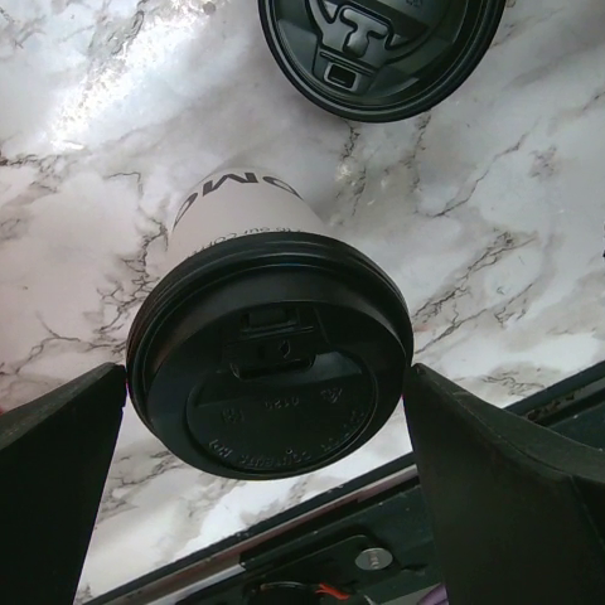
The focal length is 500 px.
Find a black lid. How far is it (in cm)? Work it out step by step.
Pixel: (371, 59)
Edges: (277, 61), (479, 61)
Size in the image = 479 - 277 = 202 px
Physical size ~ 7.8 cm
Distance = focal length * physical size / size in the image = 500 * 7.8 / 202 = 19.3 cm
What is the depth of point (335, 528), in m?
0.39
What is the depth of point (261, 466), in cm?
16.6
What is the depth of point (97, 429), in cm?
12.7
